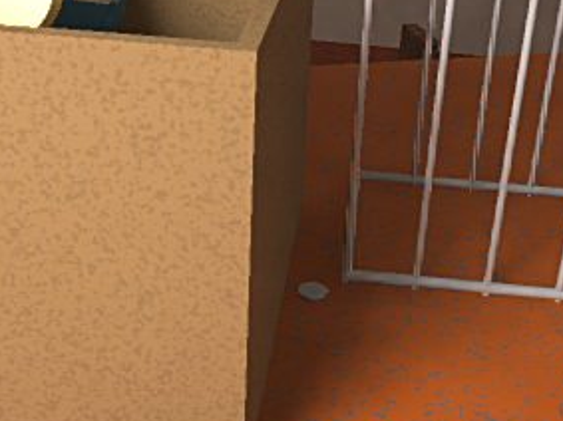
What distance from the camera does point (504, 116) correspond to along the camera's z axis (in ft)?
2.98

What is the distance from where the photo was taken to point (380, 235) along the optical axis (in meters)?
0.69

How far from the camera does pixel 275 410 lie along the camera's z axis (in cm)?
51.8

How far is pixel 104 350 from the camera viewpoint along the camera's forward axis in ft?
1.42

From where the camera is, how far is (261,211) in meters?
0.43

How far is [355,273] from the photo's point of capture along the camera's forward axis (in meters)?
0.63
